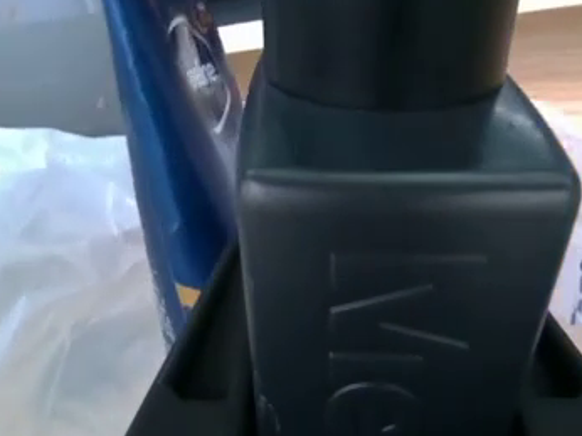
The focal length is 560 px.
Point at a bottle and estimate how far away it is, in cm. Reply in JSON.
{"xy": [409, 180], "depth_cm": 5.6}
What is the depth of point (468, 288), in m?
0.062
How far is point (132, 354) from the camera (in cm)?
23.6
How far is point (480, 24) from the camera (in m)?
0.063
